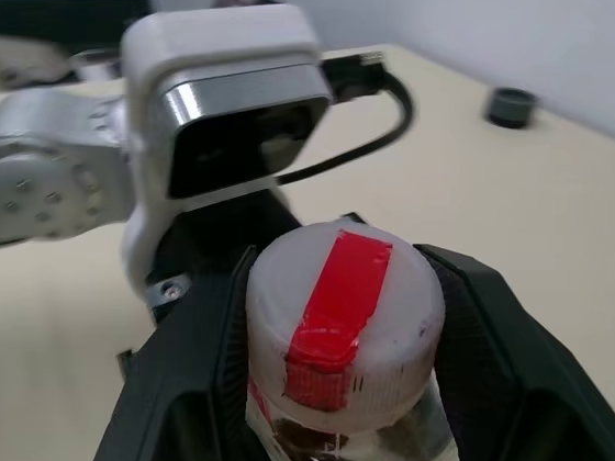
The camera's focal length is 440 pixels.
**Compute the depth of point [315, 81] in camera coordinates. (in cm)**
~10.8 cm

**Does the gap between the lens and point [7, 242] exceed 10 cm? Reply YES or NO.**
YES

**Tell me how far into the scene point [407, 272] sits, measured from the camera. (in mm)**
~82 mm

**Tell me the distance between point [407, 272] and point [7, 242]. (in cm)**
~19.5 cm

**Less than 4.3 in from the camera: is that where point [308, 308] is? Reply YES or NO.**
YES

